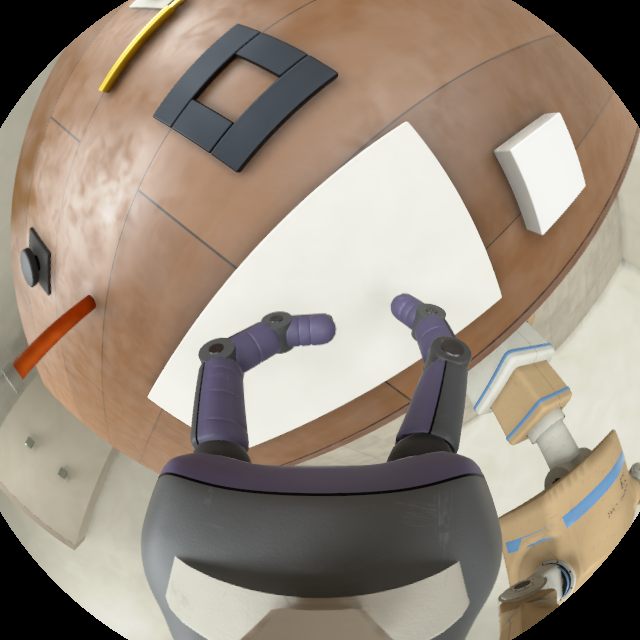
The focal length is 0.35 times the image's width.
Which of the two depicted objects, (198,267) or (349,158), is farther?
(198,267)

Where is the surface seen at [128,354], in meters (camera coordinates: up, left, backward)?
(-0.050, 0.276, -0.239)

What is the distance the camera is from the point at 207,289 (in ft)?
0.623

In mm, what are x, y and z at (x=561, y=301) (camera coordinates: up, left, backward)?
(147, -1915, -1034)

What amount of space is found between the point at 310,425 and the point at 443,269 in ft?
0.876

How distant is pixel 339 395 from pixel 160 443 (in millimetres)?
497

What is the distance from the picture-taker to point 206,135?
0.113m

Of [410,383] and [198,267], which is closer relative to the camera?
[198,267]

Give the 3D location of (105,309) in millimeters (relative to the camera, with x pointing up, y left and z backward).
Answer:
(14, 281, -199)

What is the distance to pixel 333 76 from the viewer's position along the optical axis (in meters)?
0.091

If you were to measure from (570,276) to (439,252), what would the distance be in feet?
6.565

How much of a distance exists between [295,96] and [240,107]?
4.4 centimetres

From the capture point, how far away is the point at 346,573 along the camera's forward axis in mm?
17

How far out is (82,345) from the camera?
9.29 inches

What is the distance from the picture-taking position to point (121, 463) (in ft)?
4.005

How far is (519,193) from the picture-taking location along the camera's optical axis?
0.406 feet

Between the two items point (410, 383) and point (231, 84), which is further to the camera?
point (410, 383)

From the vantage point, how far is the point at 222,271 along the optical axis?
18.1 centimetres

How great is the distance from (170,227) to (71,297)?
24.8 centimetres

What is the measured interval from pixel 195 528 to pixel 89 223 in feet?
0.995

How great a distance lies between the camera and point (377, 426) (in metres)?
0.303
